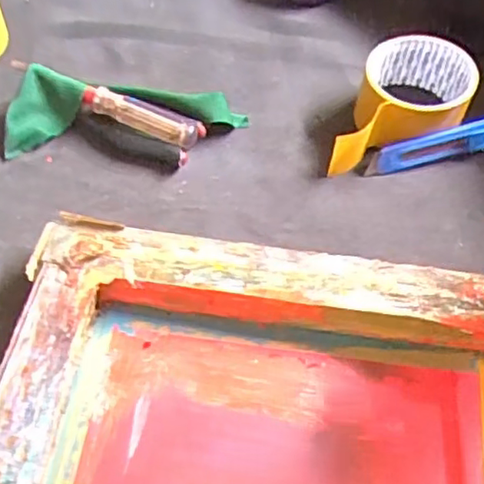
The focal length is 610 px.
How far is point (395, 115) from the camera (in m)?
0.460
